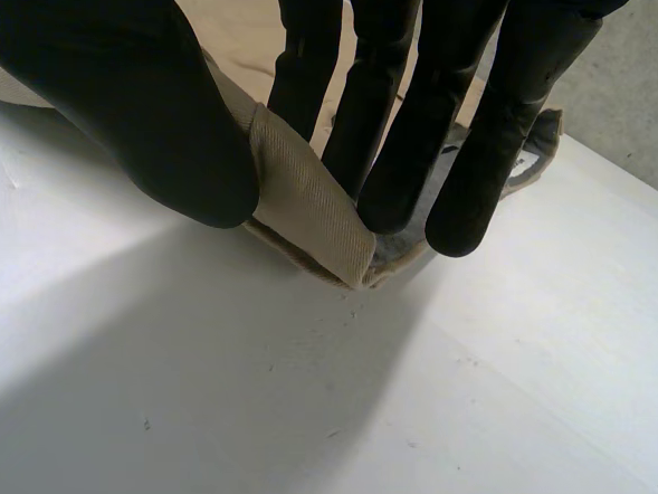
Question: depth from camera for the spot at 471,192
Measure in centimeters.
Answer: roughly 11.4 cm

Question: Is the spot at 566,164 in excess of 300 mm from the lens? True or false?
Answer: true

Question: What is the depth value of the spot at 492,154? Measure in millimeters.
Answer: roughly 114 mm

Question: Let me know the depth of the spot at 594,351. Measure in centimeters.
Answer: roughly 20.3 cm

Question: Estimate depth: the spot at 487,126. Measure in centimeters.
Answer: roughly 11.5 cm

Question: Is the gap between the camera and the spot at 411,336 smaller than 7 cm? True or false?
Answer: false

